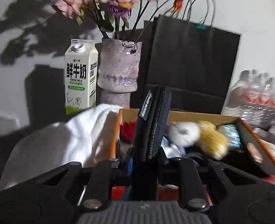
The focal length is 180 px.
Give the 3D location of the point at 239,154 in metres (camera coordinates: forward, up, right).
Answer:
(0.364, -0.102, 0.234)

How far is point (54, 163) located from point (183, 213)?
0.275 metres

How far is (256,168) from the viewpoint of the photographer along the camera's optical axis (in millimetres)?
322

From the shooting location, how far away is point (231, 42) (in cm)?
42.9

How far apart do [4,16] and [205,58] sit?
0.791 m

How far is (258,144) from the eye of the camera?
13.41 inches

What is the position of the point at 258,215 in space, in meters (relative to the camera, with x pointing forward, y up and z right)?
(0.044, -0.036, 0.041)

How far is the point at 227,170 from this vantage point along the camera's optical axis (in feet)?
0.269

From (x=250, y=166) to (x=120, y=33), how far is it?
456 mm

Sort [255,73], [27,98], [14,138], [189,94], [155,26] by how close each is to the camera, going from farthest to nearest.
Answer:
[14,138], [27,98], [255,73], [189,94], [155,26]

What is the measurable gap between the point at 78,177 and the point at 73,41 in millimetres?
437

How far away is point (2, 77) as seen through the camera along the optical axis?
63.5 cm

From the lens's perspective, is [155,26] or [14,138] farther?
[14,138]

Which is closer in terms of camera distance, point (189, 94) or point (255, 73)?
point (189, 94)

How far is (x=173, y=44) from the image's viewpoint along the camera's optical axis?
458 mm

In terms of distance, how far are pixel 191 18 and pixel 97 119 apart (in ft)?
1.388

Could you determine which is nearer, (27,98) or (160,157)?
(160,157)

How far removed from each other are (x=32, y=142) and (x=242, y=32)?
2.249 ft

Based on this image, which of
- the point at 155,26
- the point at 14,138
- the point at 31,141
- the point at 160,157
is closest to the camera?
the point at 160,157

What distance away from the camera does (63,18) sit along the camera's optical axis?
0.532 m

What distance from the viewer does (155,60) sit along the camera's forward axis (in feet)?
1.551

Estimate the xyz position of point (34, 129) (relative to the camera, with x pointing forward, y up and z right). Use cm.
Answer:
(73.3, -8.1, -47.3)

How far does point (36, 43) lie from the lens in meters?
0.571
